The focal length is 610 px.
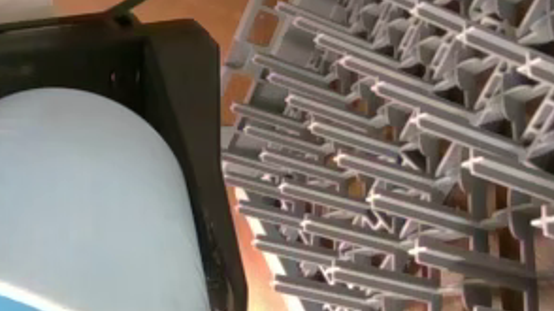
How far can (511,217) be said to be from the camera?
0.366m

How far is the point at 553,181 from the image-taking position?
33.1cm

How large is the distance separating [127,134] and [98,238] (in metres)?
0.044

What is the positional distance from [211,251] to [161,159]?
0.074ft

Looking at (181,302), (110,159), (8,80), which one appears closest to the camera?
(181,302)

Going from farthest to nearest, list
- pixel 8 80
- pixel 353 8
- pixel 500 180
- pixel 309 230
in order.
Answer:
1. pixel 353 8
2. pixel 309 230
3. pixel 500 180
4. pixel 8 80

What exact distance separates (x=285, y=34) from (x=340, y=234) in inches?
9.63

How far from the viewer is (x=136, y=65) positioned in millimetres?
165

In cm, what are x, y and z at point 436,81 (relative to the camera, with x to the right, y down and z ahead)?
(11.9, -5.6, 47.1)

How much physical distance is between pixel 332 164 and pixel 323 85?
78mm

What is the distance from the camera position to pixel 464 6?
461 millimetres

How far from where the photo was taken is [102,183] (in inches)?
3.68

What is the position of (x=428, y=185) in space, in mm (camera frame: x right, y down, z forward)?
(106, 21, 444)

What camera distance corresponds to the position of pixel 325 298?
18.17 inches

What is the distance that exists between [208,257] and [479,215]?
306mm

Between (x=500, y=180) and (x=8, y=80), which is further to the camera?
(x=500, y=180)

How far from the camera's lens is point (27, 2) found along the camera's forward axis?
0.532 ft

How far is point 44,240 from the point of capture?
0.071 m

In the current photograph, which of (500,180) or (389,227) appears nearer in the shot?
(500,180)

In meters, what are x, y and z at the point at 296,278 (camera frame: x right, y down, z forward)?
(0.014, 0.092, 0.470)

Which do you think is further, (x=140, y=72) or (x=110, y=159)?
(x=140, y=72)

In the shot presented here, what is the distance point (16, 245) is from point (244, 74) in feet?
1.937

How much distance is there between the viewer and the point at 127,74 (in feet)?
0.542
